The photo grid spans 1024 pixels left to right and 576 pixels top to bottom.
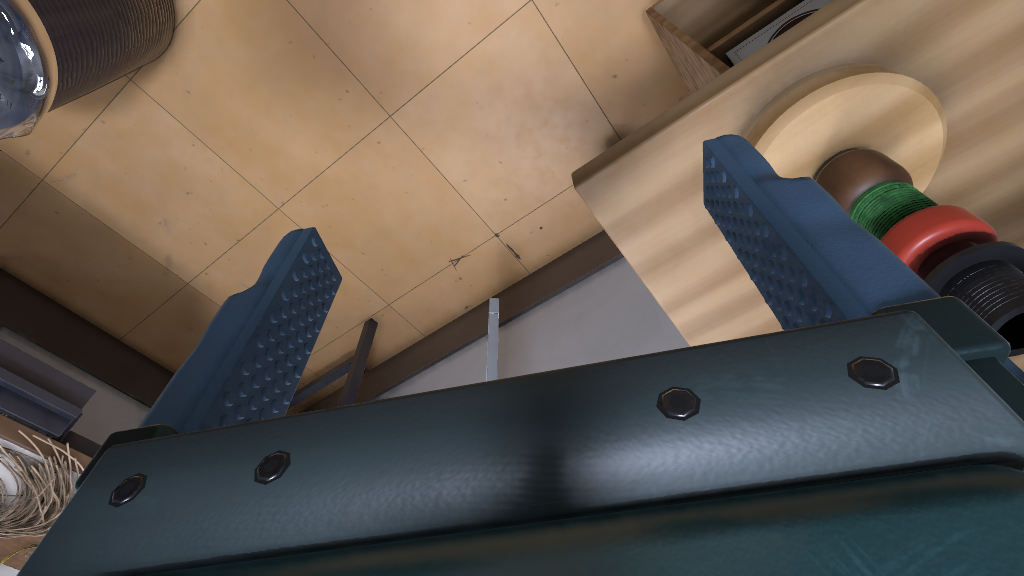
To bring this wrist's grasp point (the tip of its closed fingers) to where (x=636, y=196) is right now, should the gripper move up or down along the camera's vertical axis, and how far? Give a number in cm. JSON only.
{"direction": "up", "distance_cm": 5.7}

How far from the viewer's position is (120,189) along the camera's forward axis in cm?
130.3

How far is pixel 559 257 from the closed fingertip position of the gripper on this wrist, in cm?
129.1

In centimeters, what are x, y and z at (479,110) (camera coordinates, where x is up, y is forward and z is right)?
(40.8, 119.4, -7.5)

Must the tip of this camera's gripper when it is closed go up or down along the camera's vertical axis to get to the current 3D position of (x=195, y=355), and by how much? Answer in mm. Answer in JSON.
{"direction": "down", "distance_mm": 36}

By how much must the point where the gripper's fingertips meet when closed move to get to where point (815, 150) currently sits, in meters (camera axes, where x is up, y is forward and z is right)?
(0.080, 0.233, 0.226)

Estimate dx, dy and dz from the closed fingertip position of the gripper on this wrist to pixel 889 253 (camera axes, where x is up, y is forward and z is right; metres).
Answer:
(-0.015, -0.063, 0.065)

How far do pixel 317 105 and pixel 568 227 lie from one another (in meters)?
0.68

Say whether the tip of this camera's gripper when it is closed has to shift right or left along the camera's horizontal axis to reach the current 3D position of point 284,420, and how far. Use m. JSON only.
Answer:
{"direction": "left", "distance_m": 0.030}

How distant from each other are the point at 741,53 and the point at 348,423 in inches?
29.51

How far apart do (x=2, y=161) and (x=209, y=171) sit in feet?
1.60

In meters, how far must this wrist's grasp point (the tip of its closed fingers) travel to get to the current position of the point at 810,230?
0.08

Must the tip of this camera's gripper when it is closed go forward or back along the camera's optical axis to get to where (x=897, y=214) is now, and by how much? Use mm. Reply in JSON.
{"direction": "forward", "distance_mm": 170}

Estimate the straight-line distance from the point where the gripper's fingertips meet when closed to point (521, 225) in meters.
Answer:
1.24

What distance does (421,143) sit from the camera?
1239 mm

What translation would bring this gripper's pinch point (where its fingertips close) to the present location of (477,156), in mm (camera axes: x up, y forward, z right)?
(298, 1110, -82)

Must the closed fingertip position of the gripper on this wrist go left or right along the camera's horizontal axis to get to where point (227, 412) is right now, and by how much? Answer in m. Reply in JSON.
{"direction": "left", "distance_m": 0.055}

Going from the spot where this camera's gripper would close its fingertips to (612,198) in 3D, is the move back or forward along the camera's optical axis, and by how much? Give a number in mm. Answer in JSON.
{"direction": "forward", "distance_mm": 293}

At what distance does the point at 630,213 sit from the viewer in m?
0.45

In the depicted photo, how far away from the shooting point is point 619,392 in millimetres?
62
